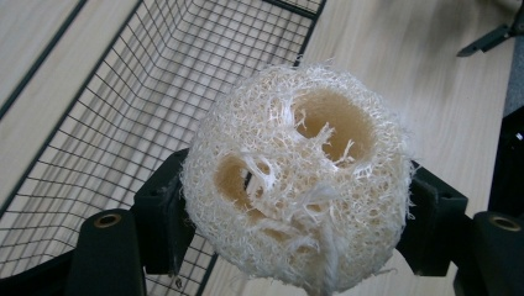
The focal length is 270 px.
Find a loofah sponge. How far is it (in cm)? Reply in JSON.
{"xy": [297, 179], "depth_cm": 6.6}
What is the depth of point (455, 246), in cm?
7.0
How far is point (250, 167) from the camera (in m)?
0.067
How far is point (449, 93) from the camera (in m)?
0.309
